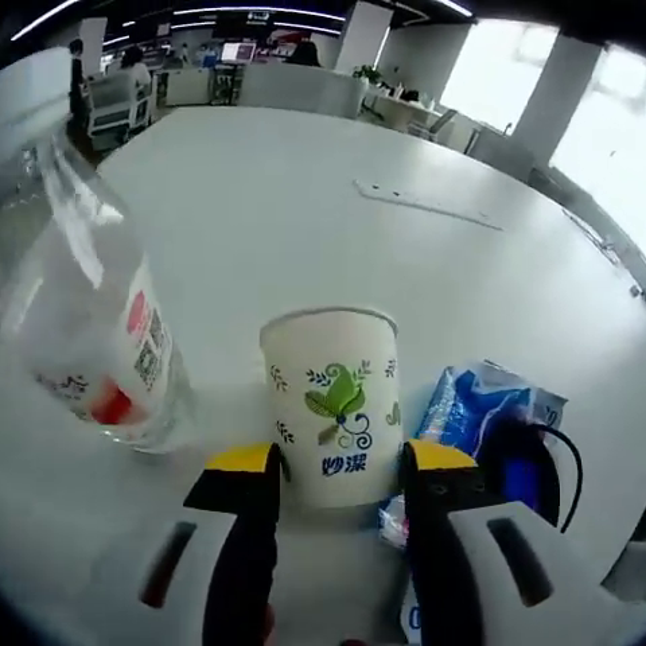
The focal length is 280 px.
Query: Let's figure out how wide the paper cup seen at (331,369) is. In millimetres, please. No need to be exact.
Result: 50
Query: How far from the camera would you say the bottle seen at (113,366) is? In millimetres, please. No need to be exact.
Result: 59
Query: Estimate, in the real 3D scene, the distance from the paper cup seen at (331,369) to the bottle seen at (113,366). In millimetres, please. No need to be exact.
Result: 74
